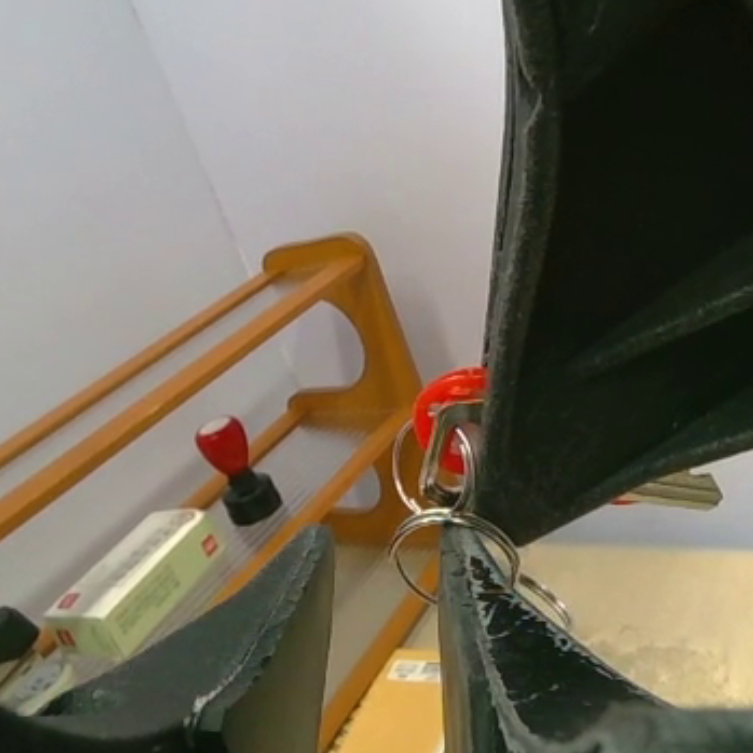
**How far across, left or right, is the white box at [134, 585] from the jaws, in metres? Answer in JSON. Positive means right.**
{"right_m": -0.177}

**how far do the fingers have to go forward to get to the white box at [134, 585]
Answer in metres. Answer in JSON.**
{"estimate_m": 0.190}

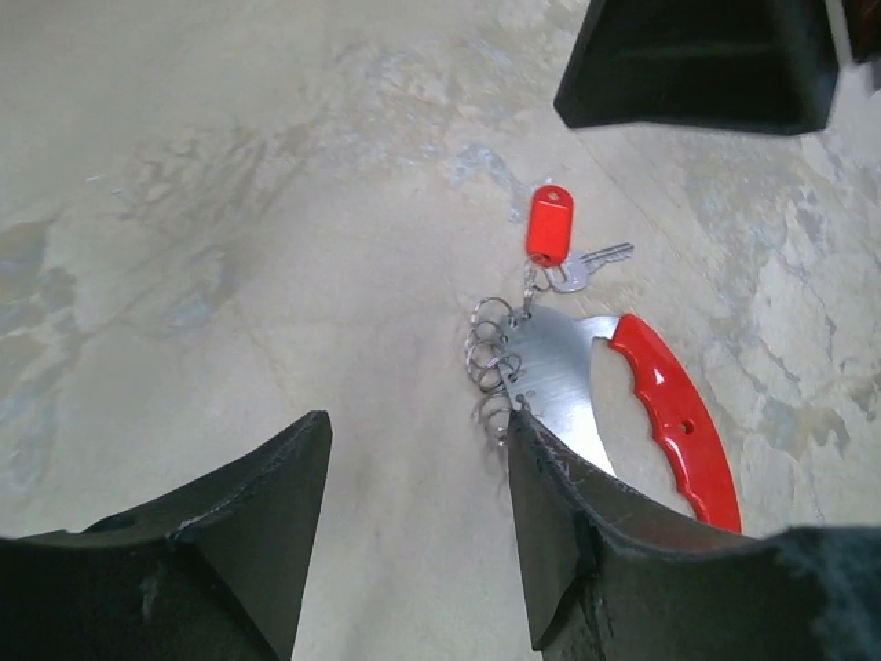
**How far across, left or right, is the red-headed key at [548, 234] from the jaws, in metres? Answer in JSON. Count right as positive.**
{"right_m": 0.060}

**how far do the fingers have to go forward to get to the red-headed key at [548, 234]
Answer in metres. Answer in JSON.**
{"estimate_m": 0.139}

